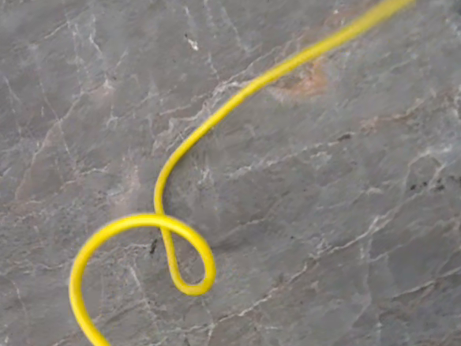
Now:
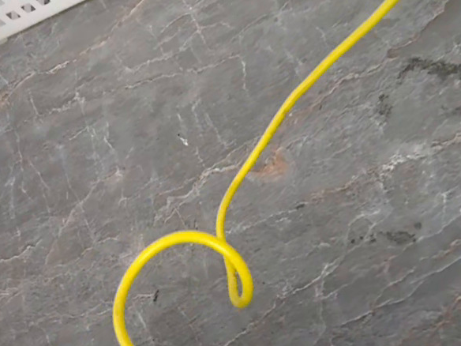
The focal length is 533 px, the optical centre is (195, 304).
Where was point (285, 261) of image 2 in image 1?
[321, 210]
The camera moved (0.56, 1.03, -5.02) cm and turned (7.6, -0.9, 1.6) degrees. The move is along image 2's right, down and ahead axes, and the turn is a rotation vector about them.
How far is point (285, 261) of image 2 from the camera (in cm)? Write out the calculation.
Same point in image 1: (321, 210)
Lens distortion: small, but non-square pixels can throw off triangulation
Depth ≈ 23.0 cm
